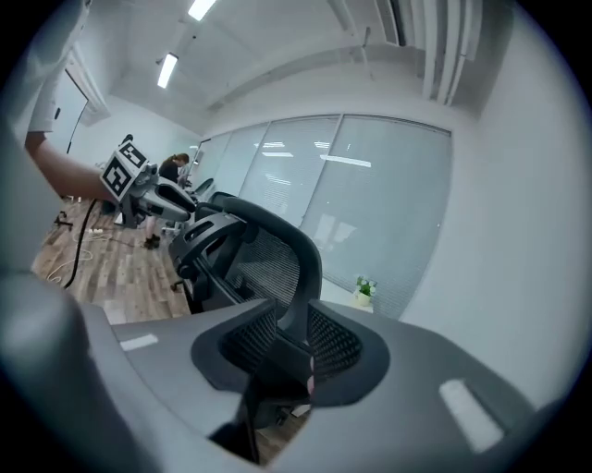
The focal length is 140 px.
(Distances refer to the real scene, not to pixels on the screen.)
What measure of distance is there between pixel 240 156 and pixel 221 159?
62.0 centimetres

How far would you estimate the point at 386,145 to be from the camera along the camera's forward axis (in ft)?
3.024

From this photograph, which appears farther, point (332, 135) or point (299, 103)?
point (299, 103)

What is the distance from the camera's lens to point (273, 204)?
1.459 m

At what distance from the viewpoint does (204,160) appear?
8.789 feet

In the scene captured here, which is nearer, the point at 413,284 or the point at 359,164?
the point at 413,284

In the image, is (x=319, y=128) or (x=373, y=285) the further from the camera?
(x=319, y=128)

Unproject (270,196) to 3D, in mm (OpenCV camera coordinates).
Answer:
(-253, -406, 1492)

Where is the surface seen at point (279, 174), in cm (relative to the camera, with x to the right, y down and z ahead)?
(-15.2, -64.9, 146.1)

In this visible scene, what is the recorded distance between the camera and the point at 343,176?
1.099 m

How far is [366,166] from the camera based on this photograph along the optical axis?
39.53 inches

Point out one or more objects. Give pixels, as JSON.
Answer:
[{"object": "chair", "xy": [267, 259]}]

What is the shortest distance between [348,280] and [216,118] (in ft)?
15.079

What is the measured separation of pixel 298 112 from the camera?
4.649ft

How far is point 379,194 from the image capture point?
0.943m

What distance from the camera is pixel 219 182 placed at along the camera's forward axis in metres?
2.121

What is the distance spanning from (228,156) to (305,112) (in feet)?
4.766

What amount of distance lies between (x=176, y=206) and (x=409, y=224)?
1199 millimetres
